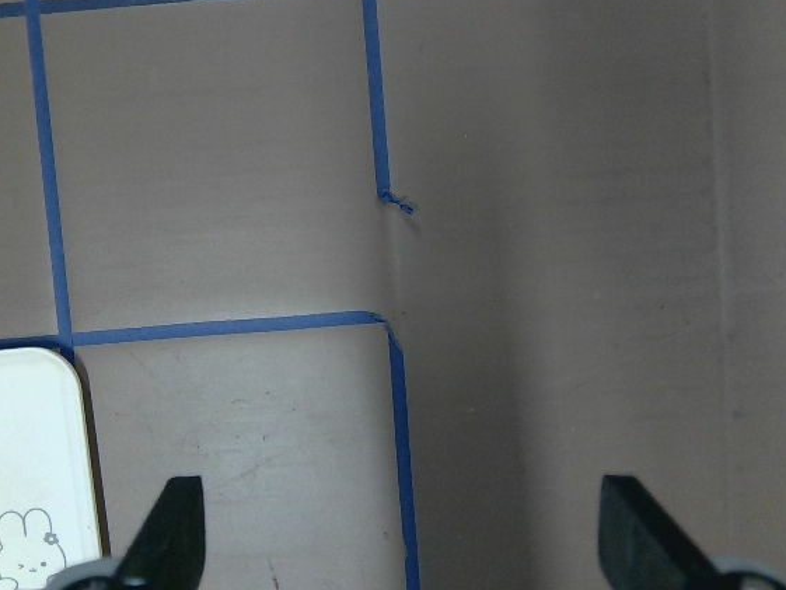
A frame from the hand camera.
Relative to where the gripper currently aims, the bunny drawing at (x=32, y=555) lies 0.258 m to the left and 0.202 m down.
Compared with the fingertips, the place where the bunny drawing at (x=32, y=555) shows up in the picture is lower.
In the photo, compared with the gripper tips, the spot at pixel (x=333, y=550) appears lower.
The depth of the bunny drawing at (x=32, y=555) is 0.485 m.
